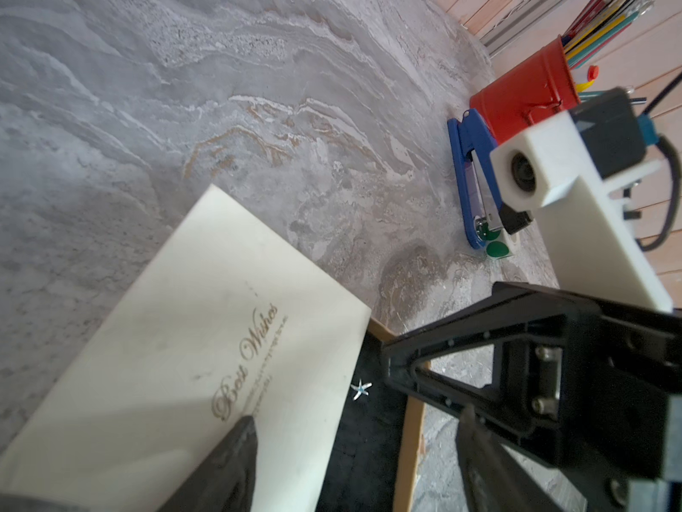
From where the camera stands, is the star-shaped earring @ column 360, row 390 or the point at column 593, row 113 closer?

the point at column 593, row 113

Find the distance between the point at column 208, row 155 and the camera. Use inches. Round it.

6 in

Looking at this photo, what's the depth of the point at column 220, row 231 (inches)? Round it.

4 in

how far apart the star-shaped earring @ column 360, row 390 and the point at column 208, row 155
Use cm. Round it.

14 cm

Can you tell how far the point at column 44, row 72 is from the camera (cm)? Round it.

12 cm

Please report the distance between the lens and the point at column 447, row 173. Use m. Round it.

0.32 m

